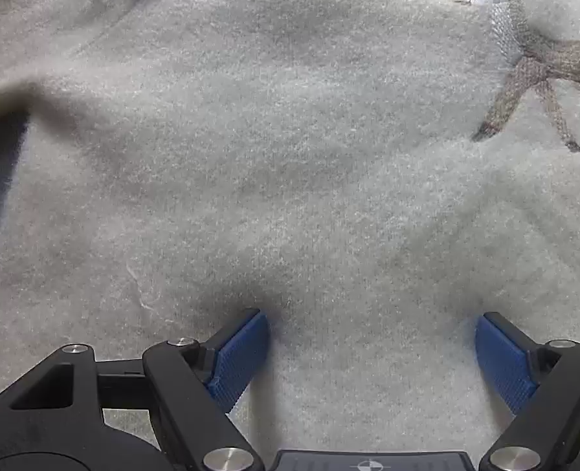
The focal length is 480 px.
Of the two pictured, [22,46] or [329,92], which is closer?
[329,92]

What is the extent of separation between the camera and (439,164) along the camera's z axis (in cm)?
18.6

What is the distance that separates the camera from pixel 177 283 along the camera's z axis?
0.175 metres

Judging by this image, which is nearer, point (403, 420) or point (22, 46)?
point (403, 420)

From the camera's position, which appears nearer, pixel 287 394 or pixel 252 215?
pixel 287 394

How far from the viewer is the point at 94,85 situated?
22.6 cm

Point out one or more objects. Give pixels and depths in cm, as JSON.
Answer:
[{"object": "sweater", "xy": [306, 118], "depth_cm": 20.3}]

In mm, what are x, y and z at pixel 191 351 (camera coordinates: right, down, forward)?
(-23, 27, 110)

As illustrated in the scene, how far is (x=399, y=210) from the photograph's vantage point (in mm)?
178

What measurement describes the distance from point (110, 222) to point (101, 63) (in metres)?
0.103

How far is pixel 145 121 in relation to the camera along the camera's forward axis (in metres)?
0.213

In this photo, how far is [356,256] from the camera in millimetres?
172

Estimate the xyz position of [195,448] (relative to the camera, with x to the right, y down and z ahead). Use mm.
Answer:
(-16, 35, 73)

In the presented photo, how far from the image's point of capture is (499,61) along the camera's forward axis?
8.22 inches

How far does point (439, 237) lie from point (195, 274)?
0.297ft

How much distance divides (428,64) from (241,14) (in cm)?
10.4

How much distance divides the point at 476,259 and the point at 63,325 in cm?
15.7

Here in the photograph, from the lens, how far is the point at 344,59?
21.6 centimetres
